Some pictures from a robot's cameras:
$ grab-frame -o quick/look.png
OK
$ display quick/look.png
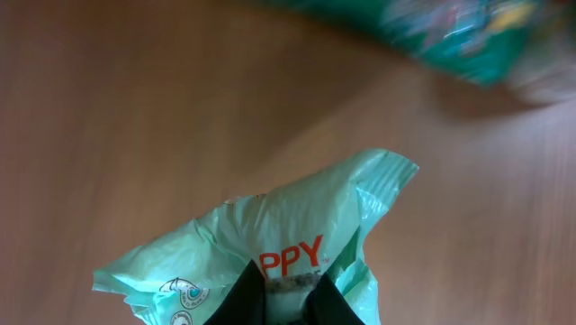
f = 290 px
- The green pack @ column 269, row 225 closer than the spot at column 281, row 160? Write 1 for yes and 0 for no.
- 1
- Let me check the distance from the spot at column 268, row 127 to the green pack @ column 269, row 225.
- roughly 18.0 cm
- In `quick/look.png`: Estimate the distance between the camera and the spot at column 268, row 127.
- About 25.9 cm.
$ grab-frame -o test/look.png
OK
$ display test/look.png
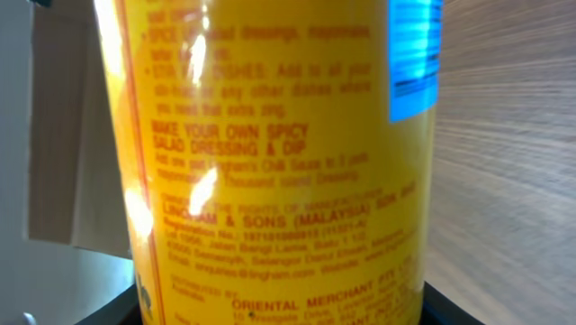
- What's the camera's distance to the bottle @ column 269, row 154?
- About 4.4 cm from the camera.
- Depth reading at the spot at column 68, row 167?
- I'd estimate 88.2 cm.
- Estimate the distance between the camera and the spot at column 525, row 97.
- The camera is 17.2 cm from the spot at column 525, row 97.
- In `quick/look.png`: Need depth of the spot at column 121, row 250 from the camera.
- 25.9 cm, roughly.
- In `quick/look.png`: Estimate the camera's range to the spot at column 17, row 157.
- The depth is 27.3 cm.
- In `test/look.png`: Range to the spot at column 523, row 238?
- About 15.5 cm from the camera.
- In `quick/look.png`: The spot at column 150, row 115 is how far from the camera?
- It's about 26.8 cm away.
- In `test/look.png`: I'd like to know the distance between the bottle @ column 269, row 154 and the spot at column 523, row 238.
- They're about 17.6 cm apart.
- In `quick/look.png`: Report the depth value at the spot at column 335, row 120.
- Close to 25.4 cm.
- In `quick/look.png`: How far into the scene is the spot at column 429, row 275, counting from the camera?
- The camera is 23.8 cm from the spot at column 429, row 275.
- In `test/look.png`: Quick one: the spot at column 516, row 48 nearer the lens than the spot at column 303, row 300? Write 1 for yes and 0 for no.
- 0
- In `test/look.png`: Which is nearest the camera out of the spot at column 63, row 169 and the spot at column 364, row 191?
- The spot at column 364, row 191 is closer to the camera.
